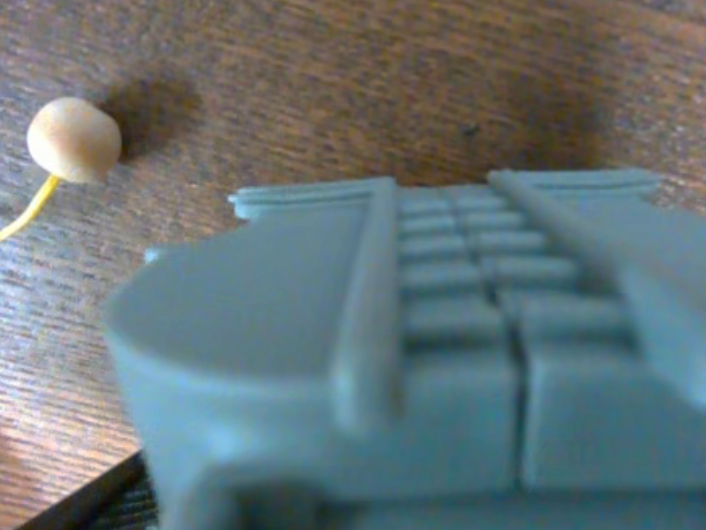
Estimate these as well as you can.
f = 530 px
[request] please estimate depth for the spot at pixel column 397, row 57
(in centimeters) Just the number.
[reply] 8.0
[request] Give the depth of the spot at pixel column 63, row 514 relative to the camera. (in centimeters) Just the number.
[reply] 6.7
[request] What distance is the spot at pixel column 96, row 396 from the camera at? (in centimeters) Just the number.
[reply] 10.3
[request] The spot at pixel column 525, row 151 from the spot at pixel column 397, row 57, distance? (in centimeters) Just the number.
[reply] 2.5
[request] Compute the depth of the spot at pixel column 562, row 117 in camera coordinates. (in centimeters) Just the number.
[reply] 8.1
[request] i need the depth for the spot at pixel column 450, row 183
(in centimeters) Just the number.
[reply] 8.6
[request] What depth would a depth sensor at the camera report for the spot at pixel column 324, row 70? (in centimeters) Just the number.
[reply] 8.2
